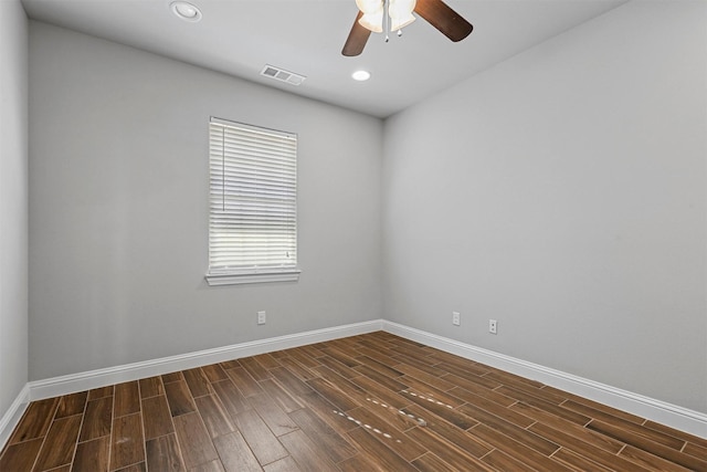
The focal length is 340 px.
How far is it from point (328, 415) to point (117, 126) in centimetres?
270

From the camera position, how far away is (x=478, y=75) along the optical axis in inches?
126

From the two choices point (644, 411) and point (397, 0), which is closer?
point (397, 0)

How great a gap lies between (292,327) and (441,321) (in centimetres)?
156

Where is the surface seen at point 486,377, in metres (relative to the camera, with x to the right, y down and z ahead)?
(1.09, 1.16, 2.80)

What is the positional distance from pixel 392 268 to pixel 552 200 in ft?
6.48

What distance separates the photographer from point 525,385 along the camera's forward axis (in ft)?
8.71

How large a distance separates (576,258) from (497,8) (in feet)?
6.02

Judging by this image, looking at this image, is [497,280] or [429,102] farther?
[429,102]

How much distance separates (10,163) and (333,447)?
98.0 inches

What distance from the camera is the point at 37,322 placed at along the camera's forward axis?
2418mm

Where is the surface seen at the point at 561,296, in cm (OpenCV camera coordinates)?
(158, 46, 260)

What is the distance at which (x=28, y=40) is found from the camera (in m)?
2.40

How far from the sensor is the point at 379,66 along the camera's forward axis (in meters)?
3.09

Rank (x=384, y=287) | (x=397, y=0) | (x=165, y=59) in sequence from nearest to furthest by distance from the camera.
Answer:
(x=397, y=0) < (x=165, y=59) < (x=384, y=287)

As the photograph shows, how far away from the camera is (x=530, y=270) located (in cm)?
280

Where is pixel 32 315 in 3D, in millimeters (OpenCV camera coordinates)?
(-2259, 560, 2404)

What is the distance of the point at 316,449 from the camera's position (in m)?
1.83

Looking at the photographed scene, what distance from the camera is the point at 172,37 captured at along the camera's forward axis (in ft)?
8.67

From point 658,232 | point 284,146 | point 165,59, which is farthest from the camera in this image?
point 284,146

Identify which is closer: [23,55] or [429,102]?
[23,55]

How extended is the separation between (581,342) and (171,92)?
3822 mm

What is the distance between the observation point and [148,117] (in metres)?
2.84
